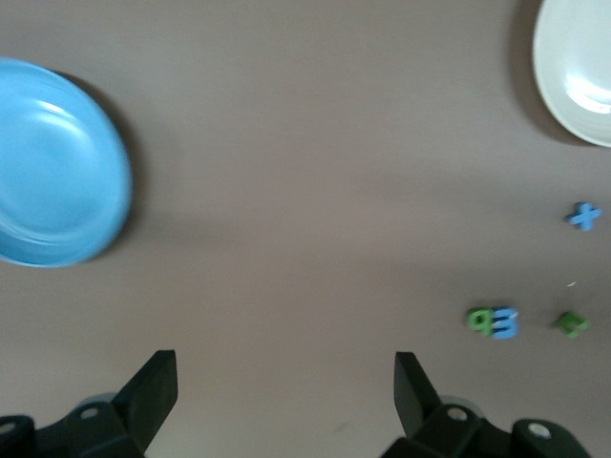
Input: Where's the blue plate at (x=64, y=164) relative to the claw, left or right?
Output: left
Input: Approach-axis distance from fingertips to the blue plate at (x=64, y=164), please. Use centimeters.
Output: 21.9
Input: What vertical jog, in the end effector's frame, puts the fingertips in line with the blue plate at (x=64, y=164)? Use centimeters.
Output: 11.3 up
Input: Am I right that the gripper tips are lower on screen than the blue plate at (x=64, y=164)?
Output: yes
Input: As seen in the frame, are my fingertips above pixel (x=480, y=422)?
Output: yes
